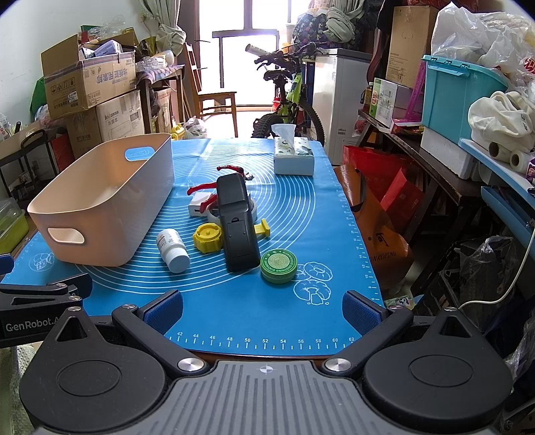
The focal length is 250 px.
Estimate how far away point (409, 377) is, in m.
0.047
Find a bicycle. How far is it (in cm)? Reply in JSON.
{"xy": [281, 115], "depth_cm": 104.7}
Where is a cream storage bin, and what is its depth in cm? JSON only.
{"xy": [97, 210], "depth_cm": 26.3}
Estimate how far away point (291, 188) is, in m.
0.522
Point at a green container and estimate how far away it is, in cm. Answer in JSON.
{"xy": [277, 263], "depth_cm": 33.1}
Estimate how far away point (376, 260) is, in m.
0.754
